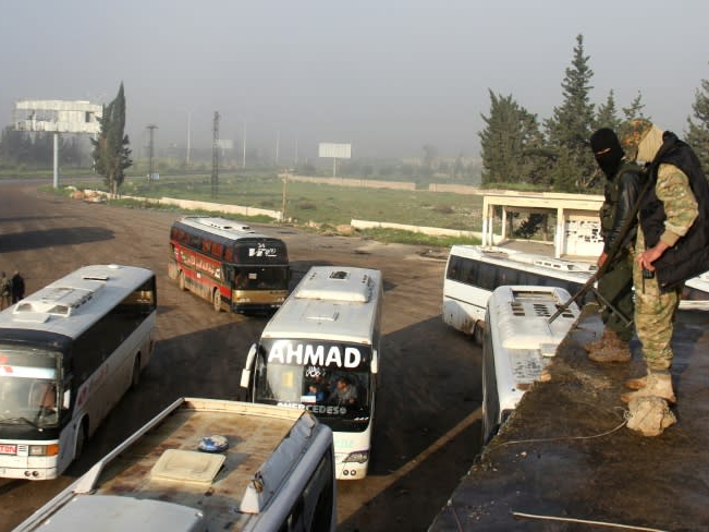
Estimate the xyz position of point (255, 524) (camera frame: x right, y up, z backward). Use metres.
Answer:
(-0.73, -1.92, -5.44)

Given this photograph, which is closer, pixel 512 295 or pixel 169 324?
pixel 512 295

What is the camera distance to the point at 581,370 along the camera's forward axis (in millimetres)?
6840

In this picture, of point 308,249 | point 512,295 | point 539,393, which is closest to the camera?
point 539,393

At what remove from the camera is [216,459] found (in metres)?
6.26

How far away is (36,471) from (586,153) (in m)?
44.5

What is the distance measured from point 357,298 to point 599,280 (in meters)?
7.99

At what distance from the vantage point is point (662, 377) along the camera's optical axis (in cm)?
564

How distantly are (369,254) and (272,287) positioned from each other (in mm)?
21478

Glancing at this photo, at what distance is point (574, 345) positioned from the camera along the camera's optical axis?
7911mm

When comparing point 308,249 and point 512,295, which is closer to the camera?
point 512,295

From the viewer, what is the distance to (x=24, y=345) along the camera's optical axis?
11.3 m

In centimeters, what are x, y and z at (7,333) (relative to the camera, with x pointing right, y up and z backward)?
(-553, -107, -1158)

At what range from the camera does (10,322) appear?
40.0 ft

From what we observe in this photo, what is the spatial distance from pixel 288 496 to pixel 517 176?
49.3 meters

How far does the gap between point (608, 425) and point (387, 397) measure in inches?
481

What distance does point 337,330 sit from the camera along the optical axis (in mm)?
12715

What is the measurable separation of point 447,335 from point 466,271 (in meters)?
2.28

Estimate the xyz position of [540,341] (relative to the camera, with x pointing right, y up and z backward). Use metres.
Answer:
(2.89, -1.18, -11.53)

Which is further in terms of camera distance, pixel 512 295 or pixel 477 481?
pixel 512 295

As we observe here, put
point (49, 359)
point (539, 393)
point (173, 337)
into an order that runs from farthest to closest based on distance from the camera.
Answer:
point (173, 337) > point (49, 359) > point (539, 393)

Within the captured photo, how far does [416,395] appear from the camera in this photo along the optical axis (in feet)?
58.0

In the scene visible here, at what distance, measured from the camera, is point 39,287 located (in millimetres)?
29904
